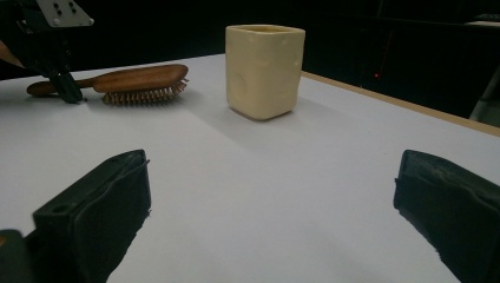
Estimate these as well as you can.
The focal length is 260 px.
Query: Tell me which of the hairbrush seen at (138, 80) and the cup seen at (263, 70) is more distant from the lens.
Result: It would be the hairbrush.
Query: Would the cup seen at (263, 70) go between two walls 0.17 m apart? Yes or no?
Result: Yes.
